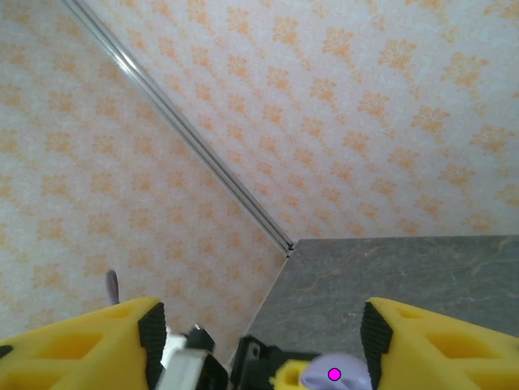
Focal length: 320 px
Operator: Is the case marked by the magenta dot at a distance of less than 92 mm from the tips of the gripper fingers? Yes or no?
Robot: no
